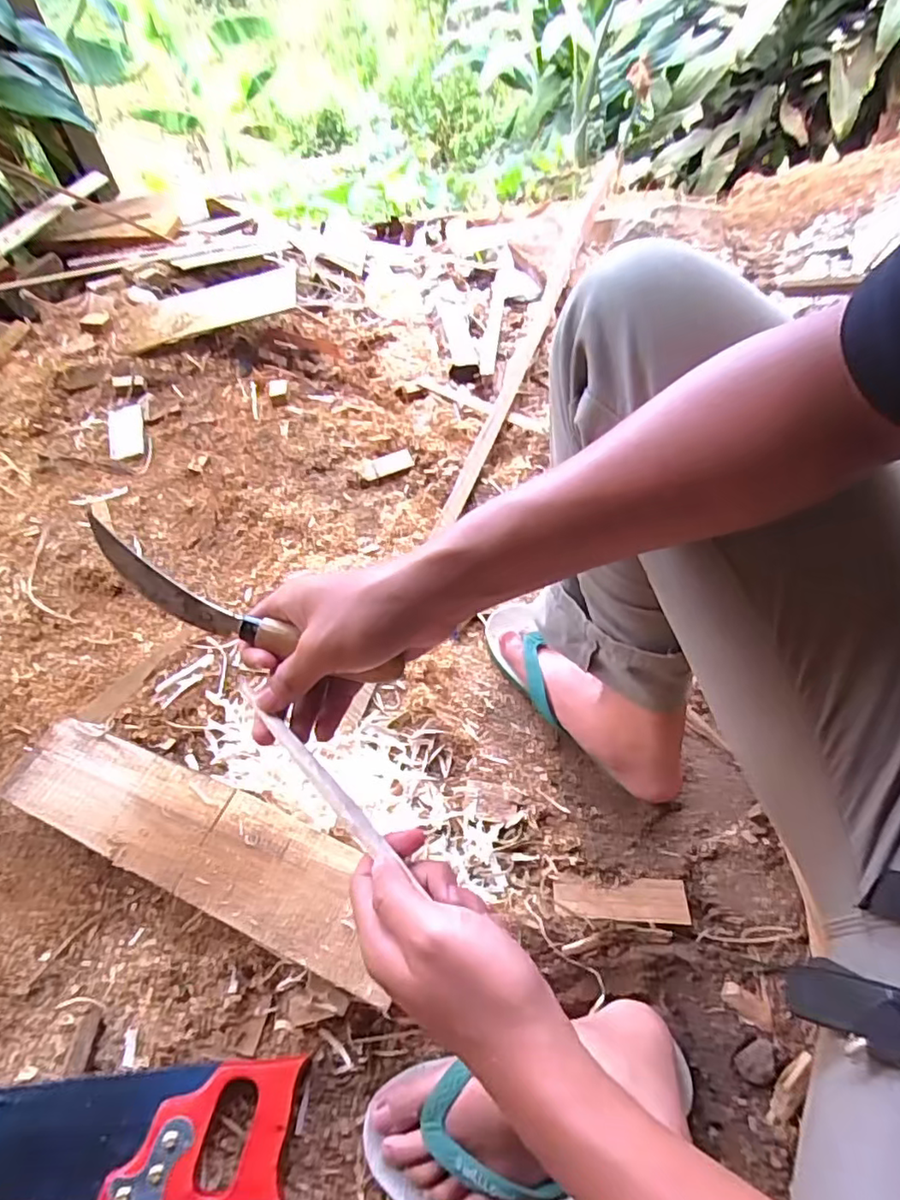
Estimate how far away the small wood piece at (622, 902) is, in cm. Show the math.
Edge pixels: (553, 898), (688, 903)
Physical size ≈ 12.9 cm
Size in pixels = √((688 − 553)² + (903 − 898)²) = 135 px
Focal length ≈ 580 px
Depth = focal length × physical size / size in pixels = 580 × 12.9 / 135 = 55.4 cm
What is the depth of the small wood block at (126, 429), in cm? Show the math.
Edge pixels: (125, 406), (128, 460)
Physical size ≈ 8.1 cm
Size in pixels = √((128 − 125)² + (460 − 406)²) = 54 px
Depth = focal length × physical size / size in pixels = 580 × 8.1 / 54 = 87.0 cm
